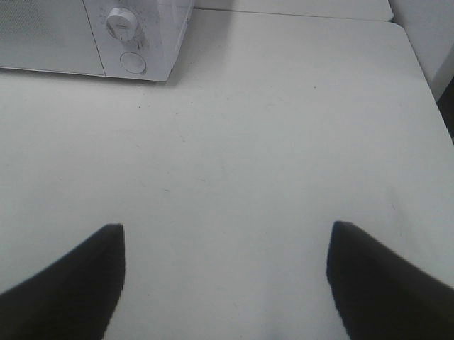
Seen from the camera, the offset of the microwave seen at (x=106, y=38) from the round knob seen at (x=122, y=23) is 3.2 cm to the left, 0.7 cm down and 3.8 cm forward.
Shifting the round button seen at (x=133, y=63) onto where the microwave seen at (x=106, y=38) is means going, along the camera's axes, 2.7 cm to the left, 2.6 cm up and 2.7 cm back.
